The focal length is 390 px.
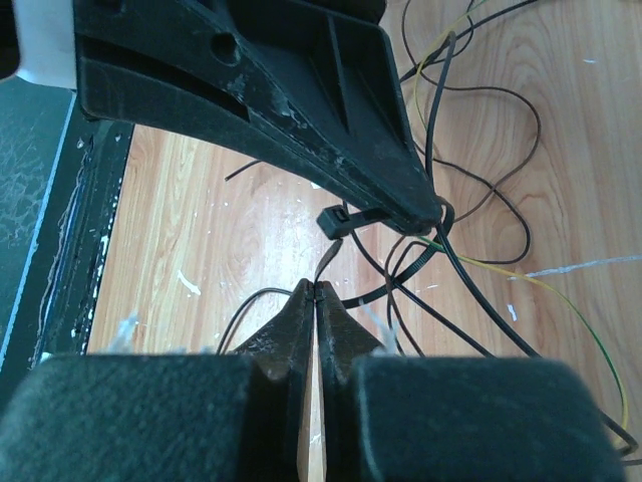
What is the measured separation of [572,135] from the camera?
23.4cm

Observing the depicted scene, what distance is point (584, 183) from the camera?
22.4cm

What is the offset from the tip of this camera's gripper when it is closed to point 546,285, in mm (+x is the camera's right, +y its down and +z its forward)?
(135, 7, 69)

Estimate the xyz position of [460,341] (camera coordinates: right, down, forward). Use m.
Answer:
(0.084, 0.061, 0.229)

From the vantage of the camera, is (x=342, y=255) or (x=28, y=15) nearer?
(x=28, y=15)

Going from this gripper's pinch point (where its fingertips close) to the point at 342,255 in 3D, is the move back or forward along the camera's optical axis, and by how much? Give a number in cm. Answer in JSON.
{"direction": "forward", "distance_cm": 12.7}

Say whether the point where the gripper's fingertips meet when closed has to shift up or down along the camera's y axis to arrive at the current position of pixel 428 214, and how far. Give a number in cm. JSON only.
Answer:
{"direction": "up", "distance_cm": 2.7}

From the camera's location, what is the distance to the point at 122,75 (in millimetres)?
115

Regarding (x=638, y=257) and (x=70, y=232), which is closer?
(x=638, y=257)

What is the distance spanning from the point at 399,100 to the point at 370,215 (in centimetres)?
4.6

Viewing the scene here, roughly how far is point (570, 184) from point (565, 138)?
0.031 metres

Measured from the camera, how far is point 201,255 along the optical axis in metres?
0.330

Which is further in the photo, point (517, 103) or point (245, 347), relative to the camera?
point (517, 103)

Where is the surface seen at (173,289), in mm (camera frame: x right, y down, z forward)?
(-124, 44, 332)

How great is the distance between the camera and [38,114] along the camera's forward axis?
524 millimetres

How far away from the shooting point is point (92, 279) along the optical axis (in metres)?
0.383

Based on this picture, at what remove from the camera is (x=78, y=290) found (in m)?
0.387

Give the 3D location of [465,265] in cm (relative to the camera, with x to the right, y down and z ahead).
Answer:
(9.1, 1.7, 24.0)

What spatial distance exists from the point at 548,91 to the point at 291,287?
21.5cm

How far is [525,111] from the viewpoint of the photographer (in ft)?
0.822

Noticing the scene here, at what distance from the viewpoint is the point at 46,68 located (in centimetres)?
12.7

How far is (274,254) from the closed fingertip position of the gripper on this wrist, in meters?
0.153

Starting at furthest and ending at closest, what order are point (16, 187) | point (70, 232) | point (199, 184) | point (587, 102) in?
point (16, 187)
point (70, 232)
point (199, 184)
point (587, 102)

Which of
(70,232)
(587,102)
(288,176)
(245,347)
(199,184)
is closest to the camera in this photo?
(245,347)

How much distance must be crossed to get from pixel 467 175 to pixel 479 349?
4.33 inches

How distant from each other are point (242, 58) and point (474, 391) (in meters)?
0.107

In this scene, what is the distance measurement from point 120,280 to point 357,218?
315mm
